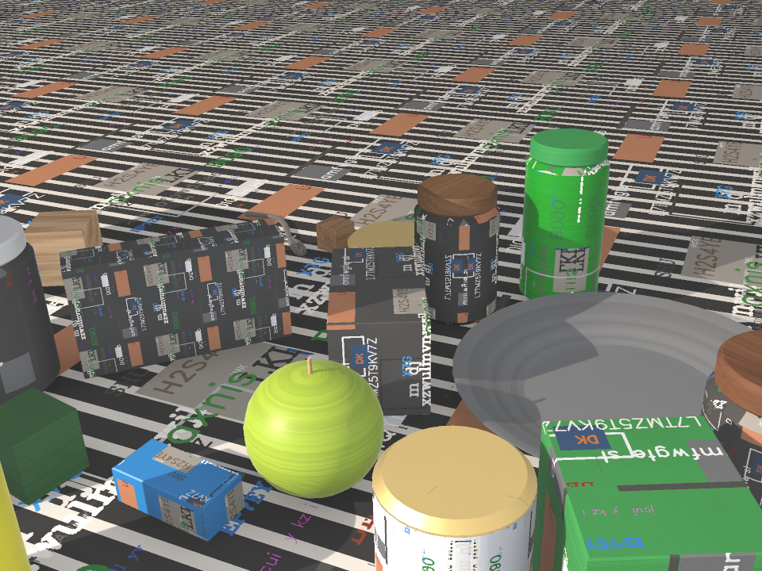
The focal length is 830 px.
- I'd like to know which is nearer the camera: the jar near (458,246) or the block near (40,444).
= block
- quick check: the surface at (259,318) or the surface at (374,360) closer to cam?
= surface at (374,360)
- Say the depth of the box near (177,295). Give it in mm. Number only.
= 624
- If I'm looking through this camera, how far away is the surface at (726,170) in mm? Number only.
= 1005
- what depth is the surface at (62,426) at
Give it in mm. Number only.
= 508
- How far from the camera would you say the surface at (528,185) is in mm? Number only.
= 676
